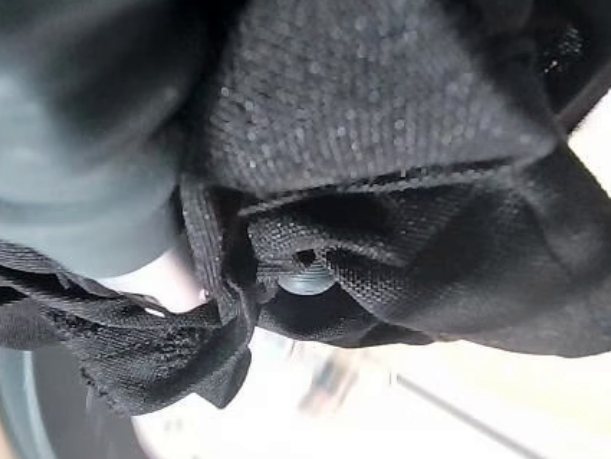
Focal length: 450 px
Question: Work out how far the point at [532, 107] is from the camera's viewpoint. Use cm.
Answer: Roughly 6.4 cm

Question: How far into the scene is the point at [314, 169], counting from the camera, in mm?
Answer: Roughly 68 mm

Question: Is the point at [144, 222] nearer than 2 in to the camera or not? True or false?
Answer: False

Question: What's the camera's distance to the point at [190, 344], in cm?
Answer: Roughly 10.1 cm

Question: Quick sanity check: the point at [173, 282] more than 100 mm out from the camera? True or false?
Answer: False

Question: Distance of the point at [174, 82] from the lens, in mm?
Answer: Roughly 62 mm

